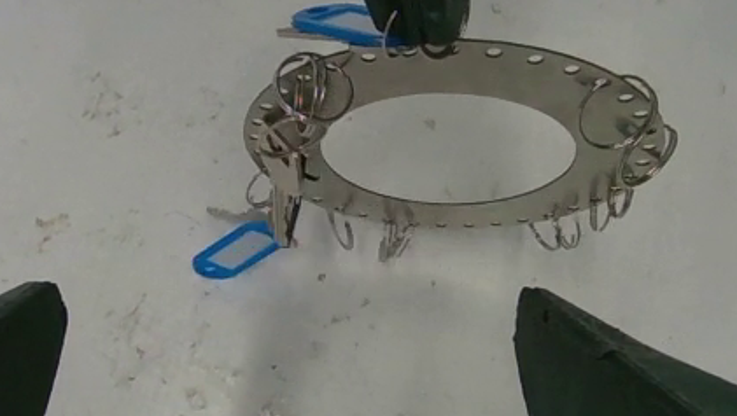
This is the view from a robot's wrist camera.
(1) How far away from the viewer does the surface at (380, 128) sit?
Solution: ~37.2cm
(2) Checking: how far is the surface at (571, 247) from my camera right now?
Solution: ~35.5cm
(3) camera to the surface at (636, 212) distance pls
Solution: ~36.5cm
